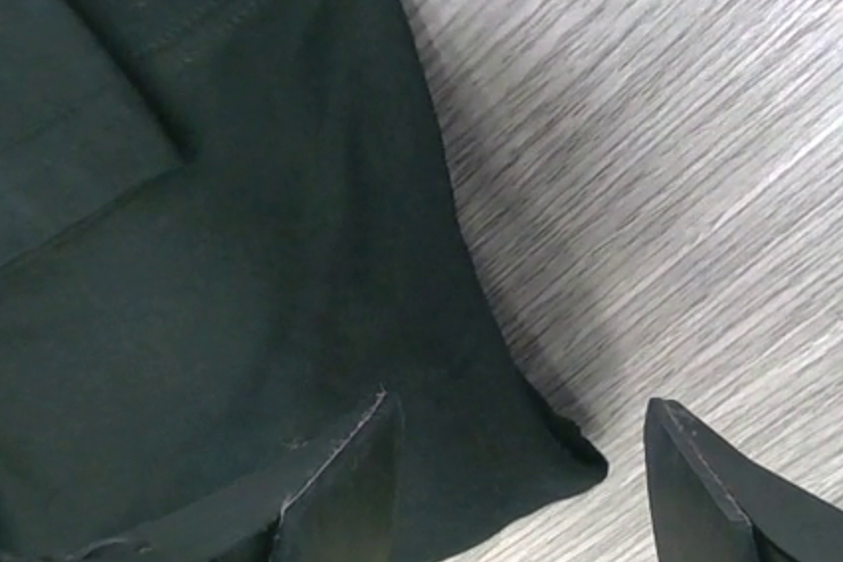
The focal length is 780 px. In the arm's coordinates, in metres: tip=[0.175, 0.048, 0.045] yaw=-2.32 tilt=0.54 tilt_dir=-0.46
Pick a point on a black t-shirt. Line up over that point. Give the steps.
Black t-shirt: at (183, 240)
Going straight down, the gripper lands at: (549, 348)
Error right in the picture ≈ -0.087 m
Error up in the picture ≈ 0.023 m
Picture right, in the arm's axes = (cos(yaw), sin(yaw)) = (cos(-2.32), sin(-2.32)) = (-0.681, -0.732)
Picture up, in the arm's axes = (-sin(yaw), cos(yaw)) = (0.732, -0.681)
Move = error right · picture right + error up · picture up = -0.087 · (-0.681, -0.732) + 0.023 · (0.732, -0.681) = (0.076, 0.048) m
New position = tip + move = (0.175, 0.048) + (0.076, 0.048) = (0.251, 0.096) m
Distance to move = √(0.076² + 0.048²) = 0.090 m
Lined up already (within 0.02 m)? 0.090 ≥ 0.02, so no
